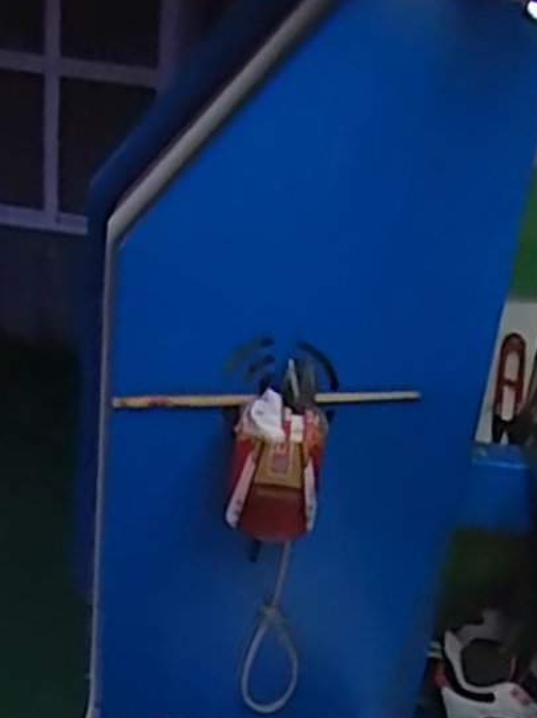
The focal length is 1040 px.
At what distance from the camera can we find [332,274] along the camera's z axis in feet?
3.56

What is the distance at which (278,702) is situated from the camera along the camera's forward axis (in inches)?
34.12

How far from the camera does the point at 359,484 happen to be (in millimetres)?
836

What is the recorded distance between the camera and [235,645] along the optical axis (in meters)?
0.86

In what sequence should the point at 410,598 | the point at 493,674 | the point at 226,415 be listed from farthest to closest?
the point at 493,674 → the point at 410,598 → the point at 226,415

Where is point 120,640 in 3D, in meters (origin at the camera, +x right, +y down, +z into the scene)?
(-0.128, 0.243, 0.881)

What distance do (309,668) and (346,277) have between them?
0.40 metres

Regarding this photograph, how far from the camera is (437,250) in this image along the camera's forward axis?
0.96m

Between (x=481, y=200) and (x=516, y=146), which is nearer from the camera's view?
(x=516, y=146)

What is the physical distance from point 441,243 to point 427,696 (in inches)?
17.36

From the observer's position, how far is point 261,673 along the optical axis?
86.2cm

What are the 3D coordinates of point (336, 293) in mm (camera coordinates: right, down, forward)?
(72, -68, 1102)

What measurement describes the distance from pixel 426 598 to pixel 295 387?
0.774 feet

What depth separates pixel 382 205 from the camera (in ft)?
3.20

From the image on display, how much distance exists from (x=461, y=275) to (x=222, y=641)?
398mm

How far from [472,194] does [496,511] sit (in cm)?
26.6

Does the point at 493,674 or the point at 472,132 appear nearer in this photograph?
the point at 472,132

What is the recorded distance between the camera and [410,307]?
1036mm

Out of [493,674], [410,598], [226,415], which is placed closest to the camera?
[226,415]

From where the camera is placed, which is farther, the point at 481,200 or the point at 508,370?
the point at 481,200

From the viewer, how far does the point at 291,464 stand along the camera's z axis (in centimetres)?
72.0

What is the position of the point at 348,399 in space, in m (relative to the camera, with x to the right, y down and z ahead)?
(0.060, 0.031, 0.780)

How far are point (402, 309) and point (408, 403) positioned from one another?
0.29 metres
